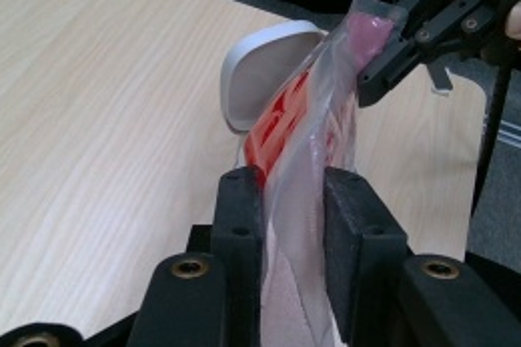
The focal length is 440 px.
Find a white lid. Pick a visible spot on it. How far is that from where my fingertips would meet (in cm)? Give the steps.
Where the fingertips would meet: at (298, 212), depth ≈ 11.2 cm
White lid: at (267, 55), depth ≈ 26.4 cm
Ahead = object depth − fingertip depth = 26.4 − 11.2 = 15.2 cm
Right of the fingertips ≈ -0.5 cm
Down from the fingertips ≈ -9.3 cm
Total distance = √(ahead² + right² + down²) = √(15.2² + (-0.5)² + (-9.3)²) = 17.8 cm
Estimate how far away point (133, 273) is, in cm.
36.1
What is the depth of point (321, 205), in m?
0.108
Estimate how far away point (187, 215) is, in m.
0.391
